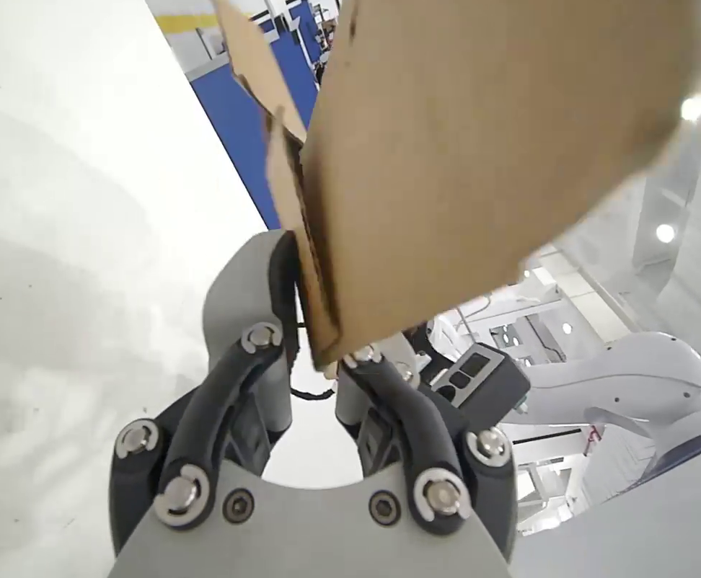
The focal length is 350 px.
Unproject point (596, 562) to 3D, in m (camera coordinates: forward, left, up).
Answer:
(0.327, -0.224, -0.249)

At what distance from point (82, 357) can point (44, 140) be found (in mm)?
149

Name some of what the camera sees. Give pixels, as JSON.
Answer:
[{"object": "broad panel", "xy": [495, 94]}]

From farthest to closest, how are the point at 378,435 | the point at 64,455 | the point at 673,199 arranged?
the point at 673,199 → the point at 64,455 → the point at 378,435

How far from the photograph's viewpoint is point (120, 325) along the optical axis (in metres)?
0.23

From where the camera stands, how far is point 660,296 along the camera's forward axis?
5.50 m

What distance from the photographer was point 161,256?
11.61 inches

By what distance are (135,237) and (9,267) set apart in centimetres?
10.9

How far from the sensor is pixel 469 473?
0.07 metres

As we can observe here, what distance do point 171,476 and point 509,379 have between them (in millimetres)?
209

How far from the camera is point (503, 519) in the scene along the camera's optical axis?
0.221 ft

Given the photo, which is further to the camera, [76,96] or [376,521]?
[76,96]

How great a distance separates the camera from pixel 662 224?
5162 mm

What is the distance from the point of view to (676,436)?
41.2 cm

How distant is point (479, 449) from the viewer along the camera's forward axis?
7.7 centimetres

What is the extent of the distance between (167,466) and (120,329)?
0.21 meters

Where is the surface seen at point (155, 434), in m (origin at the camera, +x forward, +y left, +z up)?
(0.070, 0.041, -0.031)

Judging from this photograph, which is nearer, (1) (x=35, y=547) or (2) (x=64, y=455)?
(1) (x=35, y=547)
